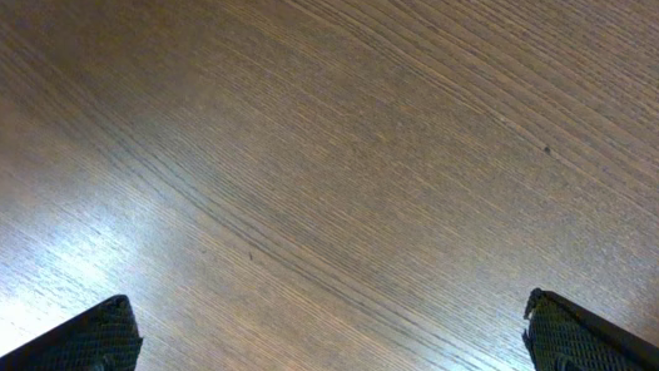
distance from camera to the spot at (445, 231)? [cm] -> 27.3 cm.
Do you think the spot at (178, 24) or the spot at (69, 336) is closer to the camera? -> The spot at (69, 336).
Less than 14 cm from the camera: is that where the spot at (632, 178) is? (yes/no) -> No.
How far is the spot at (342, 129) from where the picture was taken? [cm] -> 27.1 cm.
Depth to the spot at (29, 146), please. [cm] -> 32.8 cm.
